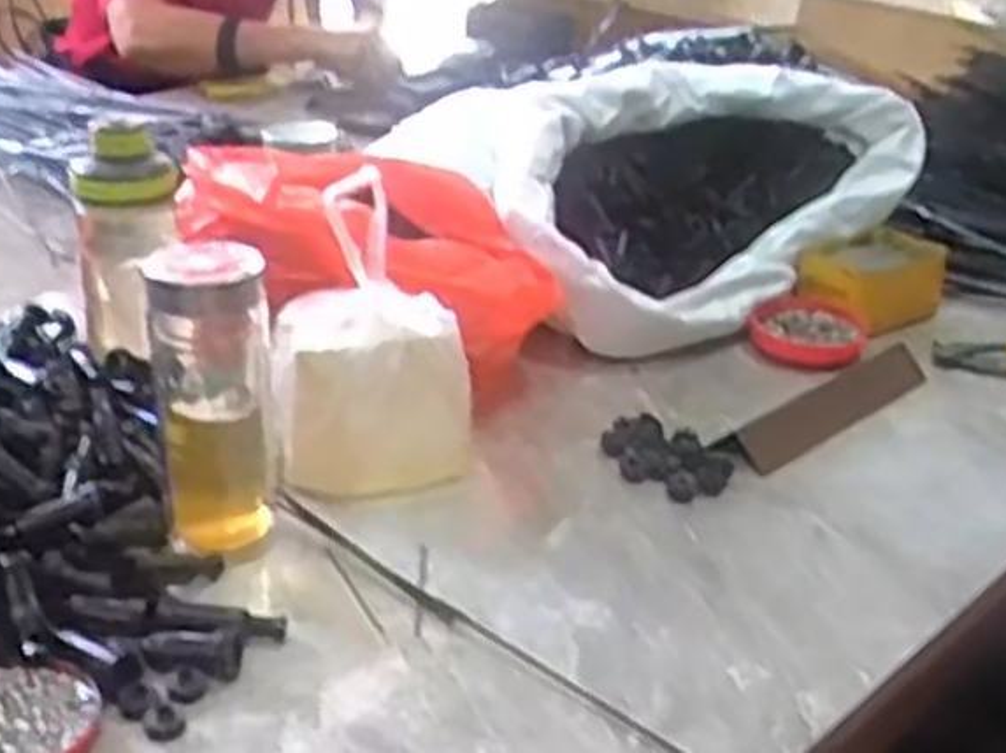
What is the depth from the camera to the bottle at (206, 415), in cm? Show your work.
Edges: (198, 242), (239, 550)
Actual size across the line of sight ≈ 17.7 cm
Size in pixels = √((239 - 198)² + (550 - 242)²) = 311 px
Focal length ≈ 1310 px
Distance from the camera = focal length · actual size / size in pixels = 1310 · 17.7 / 311 = 74.6 cm
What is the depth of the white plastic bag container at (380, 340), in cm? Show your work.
Edges: (365, 164), (404, 491)
Actual size across the line of sight ≈ 20.9 cm
Size in pixels = √((404 - 365)² + (491 - 164)²) = 329 px
Distance from the camera = focal length · actual size / size in pixels = 1310 · 20.9 / 329 = 83.2 cm
